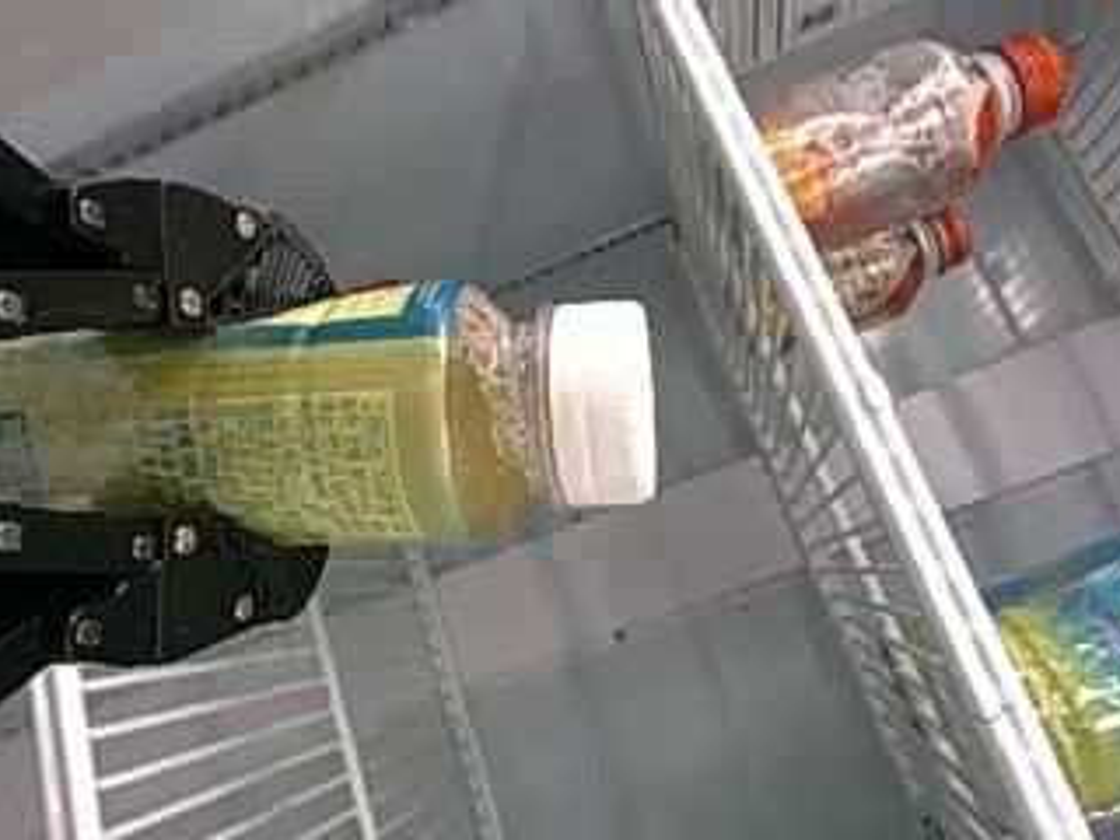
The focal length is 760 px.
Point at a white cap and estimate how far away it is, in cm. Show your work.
Location: (600, 393)
Opposite edges: (594, 302), (607, 501)
Size in the image = sqrt((607 - 594)^2 + (501 - 302)^2) = 199 px
Real size ≈ 3.9 cm
Distance = focal length * real size / size in the image = 760 * 3.9 / 199 = 14.9 cm
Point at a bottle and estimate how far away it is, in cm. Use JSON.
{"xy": [372, 418], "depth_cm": 13.8}
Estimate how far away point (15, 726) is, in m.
0.66
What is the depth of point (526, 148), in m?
0.44
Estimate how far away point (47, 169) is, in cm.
34.3
